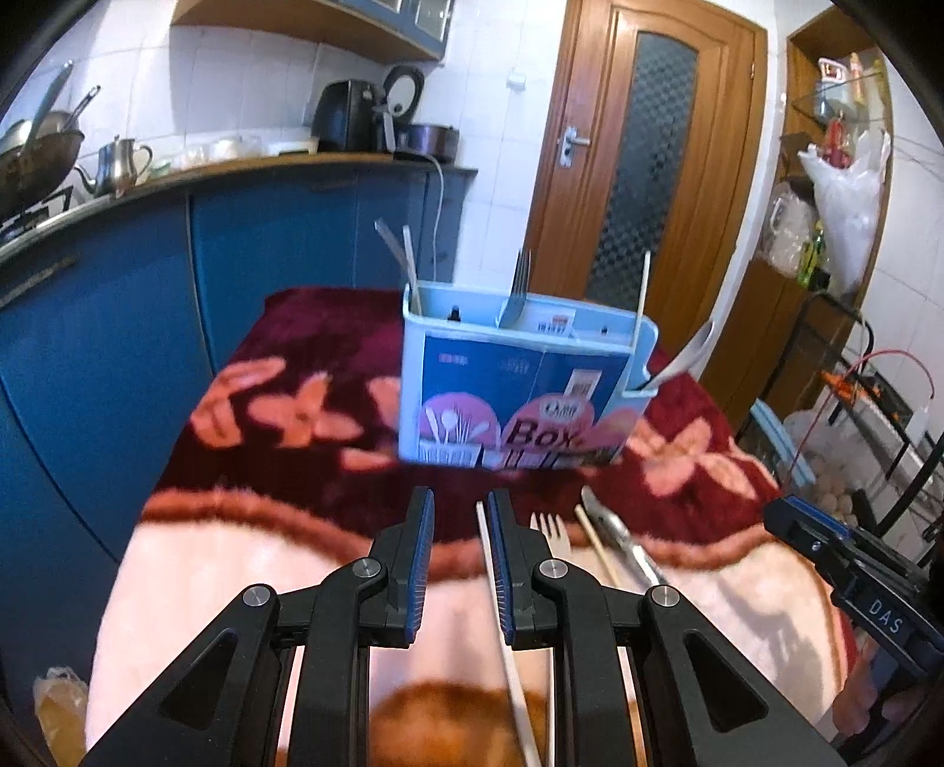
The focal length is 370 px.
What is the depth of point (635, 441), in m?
0.34
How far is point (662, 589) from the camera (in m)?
0.07
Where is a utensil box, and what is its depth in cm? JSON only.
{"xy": [542, 392], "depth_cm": 21.6}
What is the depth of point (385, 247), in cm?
99.5
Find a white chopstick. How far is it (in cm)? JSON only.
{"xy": [519, 709], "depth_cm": 13.1}
